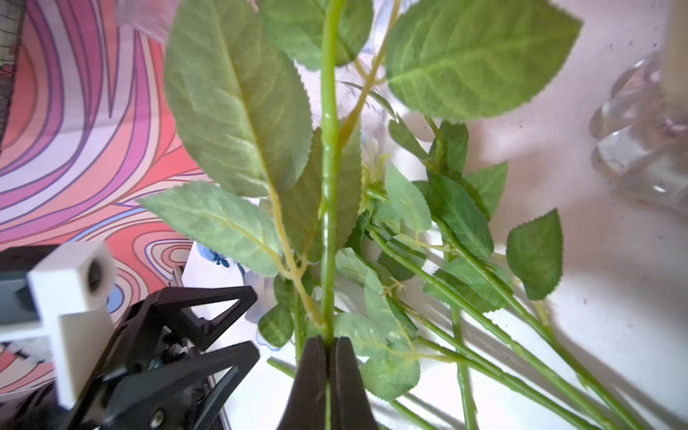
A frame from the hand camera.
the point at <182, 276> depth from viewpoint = 0.54 metres
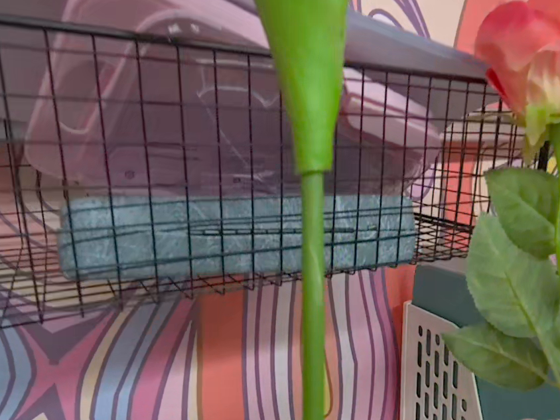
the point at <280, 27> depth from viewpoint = 0.07 metres
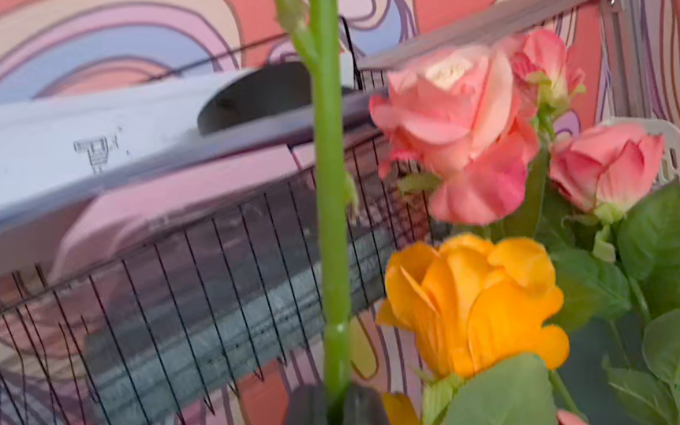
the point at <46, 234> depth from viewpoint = 0.20 metres
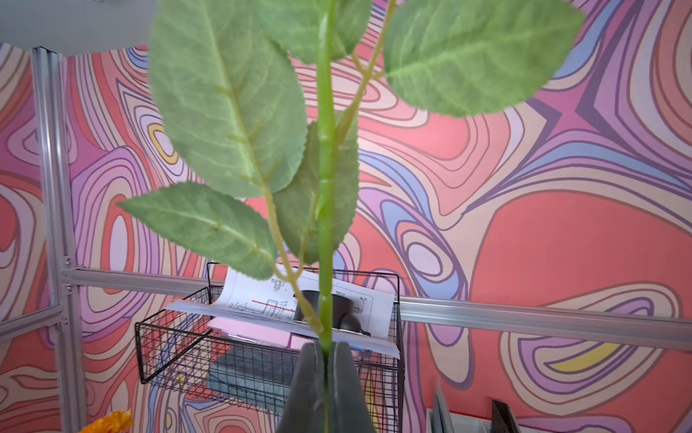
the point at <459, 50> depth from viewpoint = 0.06 metres
